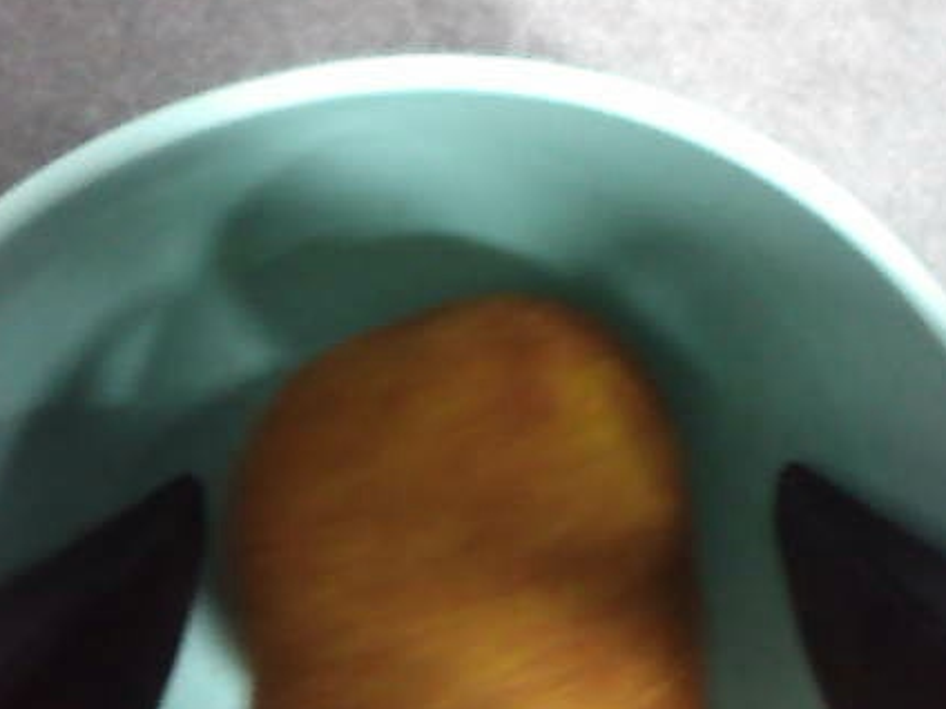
Q: From the camera, how far is the golden oval fruit?
A: about 10.2 cm
Q: Sideways adjustment for the golden oval fruit?
A: 0.3 cm left
